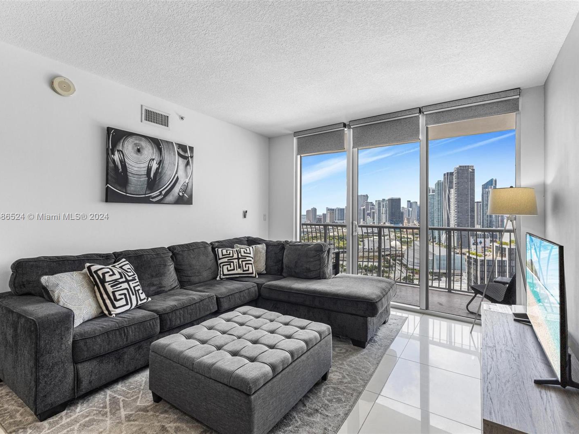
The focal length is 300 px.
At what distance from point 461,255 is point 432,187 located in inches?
39.5

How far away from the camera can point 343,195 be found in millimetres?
4387

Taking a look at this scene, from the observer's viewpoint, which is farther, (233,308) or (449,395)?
(233,308)

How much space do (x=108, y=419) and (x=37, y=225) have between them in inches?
66.5

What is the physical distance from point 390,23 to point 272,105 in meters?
1.83

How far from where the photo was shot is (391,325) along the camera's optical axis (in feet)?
10.6

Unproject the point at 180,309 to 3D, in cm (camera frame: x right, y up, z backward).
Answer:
(-92, -78, -255)

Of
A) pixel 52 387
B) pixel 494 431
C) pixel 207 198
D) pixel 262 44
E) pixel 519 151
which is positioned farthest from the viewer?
pixel 207 198

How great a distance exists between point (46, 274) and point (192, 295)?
42.8 inches

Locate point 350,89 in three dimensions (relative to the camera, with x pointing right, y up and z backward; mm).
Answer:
(649, 1343, -3093)

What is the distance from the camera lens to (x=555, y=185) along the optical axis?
240cm

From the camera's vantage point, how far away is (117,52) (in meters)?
2.49

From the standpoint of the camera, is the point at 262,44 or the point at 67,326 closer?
the point at 67,326

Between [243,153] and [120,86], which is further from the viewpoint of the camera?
[243,153]

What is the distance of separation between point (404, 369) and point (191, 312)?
6.02 ft

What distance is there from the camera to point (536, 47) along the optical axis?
2220mm

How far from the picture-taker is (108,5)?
6.35 feet

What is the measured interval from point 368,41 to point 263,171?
3.05 m

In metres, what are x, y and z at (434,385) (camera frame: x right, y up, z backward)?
(1.05, -1.22, -2.09)

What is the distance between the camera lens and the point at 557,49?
2231 mm

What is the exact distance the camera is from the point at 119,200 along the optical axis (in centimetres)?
307

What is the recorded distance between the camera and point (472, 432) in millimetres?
1624

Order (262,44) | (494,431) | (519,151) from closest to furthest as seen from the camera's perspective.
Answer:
(494,431) < (262,44) < (519,151)
